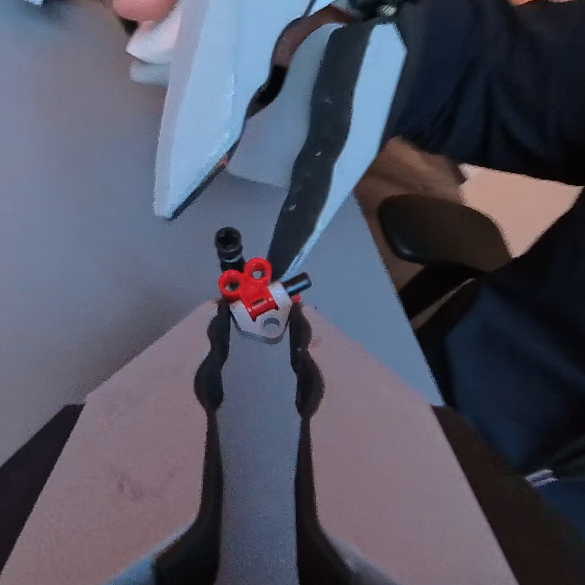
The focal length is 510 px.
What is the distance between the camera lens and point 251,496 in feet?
0.58

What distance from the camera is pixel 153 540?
0.213 ft

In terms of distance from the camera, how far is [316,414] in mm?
93

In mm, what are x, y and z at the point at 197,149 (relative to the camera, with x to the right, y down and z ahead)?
(-25, -34, 131)

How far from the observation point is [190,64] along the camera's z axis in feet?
0.43

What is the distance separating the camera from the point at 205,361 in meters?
0.10

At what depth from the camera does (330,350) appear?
109 millimetres

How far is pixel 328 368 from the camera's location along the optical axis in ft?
0.34

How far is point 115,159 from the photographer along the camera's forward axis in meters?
0.24

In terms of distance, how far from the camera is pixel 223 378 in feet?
0.66
